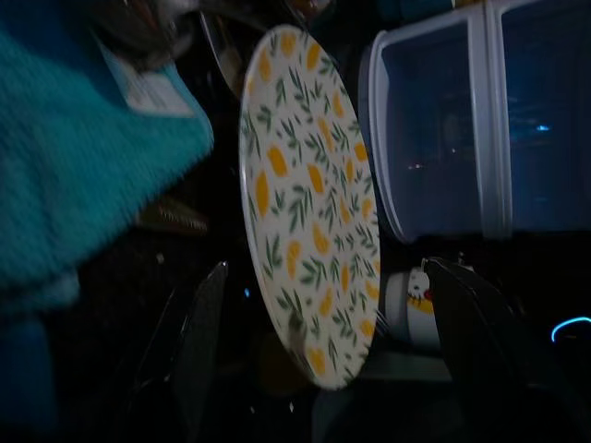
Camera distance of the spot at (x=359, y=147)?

0.306 meters

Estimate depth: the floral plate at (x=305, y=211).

0.215 meters

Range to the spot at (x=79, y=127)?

0.096 meters

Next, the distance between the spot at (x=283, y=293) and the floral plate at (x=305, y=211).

0.056 meters

